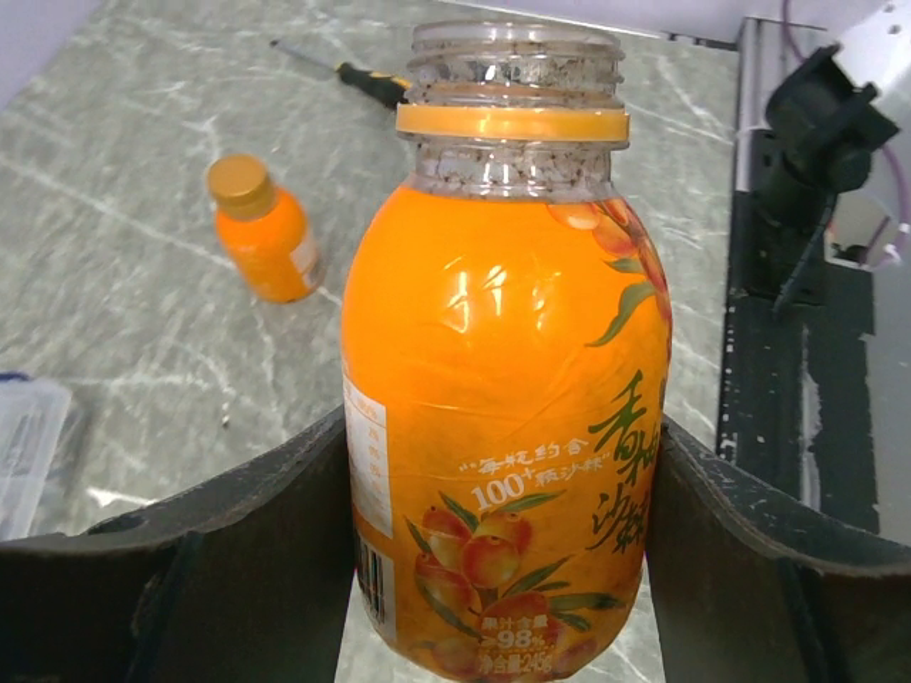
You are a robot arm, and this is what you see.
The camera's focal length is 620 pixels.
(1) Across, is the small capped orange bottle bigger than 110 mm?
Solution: No.
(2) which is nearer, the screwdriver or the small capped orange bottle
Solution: small capped orange bottle
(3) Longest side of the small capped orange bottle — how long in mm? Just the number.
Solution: 121
